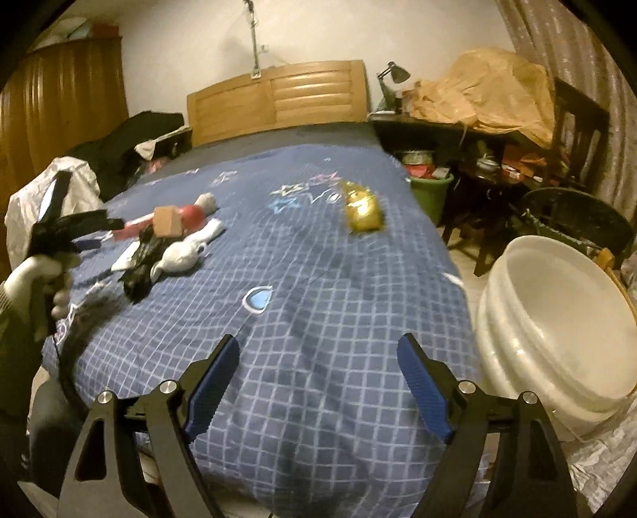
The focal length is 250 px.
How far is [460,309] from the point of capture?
20.4 cm

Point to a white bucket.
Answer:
[557,319]

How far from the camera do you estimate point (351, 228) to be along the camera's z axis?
313mm

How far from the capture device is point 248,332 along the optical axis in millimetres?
205

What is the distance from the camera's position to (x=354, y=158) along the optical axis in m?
0.648

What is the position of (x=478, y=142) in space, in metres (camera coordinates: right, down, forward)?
(0.856, -0.699, 0.971)

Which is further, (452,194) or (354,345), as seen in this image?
(452,194)

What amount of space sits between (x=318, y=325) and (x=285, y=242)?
5.40 inches

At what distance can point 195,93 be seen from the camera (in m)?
1.478

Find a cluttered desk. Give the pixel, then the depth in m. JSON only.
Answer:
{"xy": [491, 99], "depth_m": 0.848}

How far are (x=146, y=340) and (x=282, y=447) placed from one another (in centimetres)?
18.4

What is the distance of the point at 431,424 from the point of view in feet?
0.226

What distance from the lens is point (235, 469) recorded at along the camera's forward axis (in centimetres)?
11.7

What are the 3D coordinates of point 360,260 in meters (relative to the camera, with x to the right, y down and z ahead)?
(0.045, -0.013, 0.263)

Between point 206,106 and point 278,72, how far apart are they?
0.665 meters

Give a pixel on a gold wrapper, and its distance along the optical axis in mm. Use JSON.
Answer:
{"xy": [364, 207], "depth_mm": 304}

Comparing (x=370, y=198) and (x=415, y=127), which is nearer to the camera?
(x=370, y=198)

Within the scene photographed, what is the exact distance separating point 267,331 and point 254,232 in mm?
187

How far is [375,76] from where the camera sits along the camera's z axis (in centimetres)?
134.2

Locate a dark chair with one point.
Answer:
(573, 223)

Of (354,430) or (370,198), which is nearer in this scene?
(354,430)

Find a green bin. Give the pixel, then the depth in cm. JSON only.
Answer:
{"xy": [432, 191], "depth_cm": 108.7}
